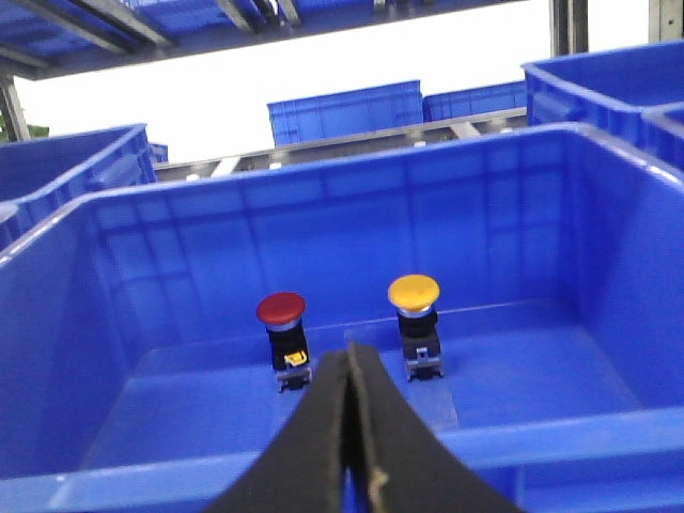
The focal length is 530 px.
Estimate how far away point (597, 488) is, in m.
0.162
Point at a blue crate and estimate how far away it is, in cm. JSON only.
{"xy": [48, 171], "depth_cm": 78.2}
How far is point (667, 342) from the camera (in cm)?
32.3
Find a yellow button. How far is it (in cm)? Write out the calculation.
Location: (412, 293)
Edge pixels: (388, 293), (439, 293)
Apparent size = 439 - 388 = 51 px
Real size ≈ 3.8 cm
Depth = focal length * real size / apparent size = 530 * 3.8 / 51 = 39.5 cm
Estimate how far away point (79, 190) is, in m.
0.555
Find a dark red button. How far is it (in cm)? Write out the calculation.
Location: (283, 307)
Edge pixels: (257, 308), (304, 308)
Apparent size = 304 - 257 = 47 px
Real size ≈ 3.8 cm
Depth = focal length * real size / apparent size = 530 * 3.8 / 47 = 42.9 cm
